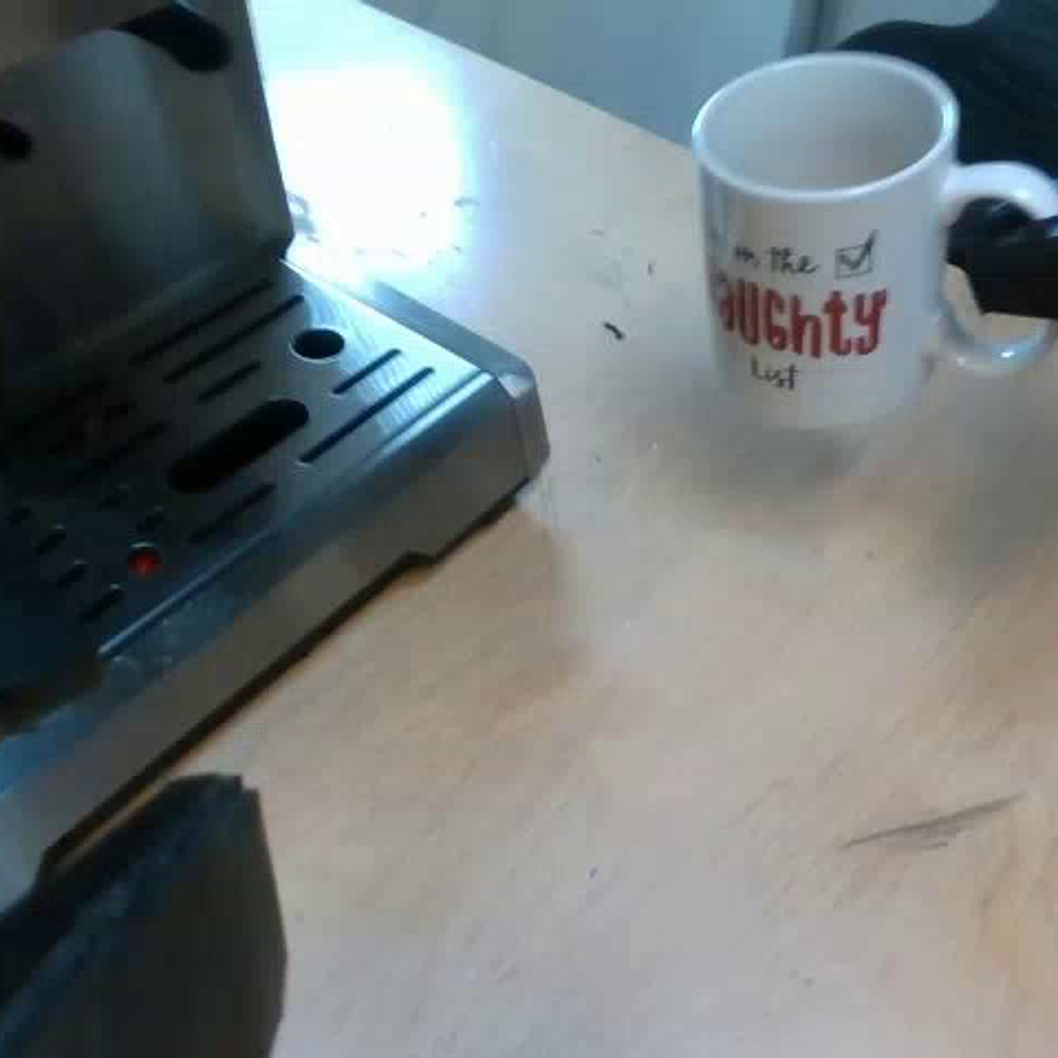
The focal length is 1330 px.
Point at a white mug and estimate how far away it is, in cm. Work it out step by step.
Pixel: (821, 245)
Endpoints: (865, 53), (899, 405)
Apparent span = sqrt((899 - 865)**2 + (405 - 53)**2) = 354 px
Physical span ~ 11.6 cm
Depth = focal length * physical span / apparent span = 1330 * 11.6 / 354 = 43.6 cm
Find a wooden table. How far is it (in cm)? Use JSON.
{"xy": [754, 708], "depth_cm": 46.5}
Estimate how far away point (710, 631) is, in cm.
48.8
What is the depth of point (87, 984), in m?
0.084
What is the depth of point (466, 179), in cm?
68.0
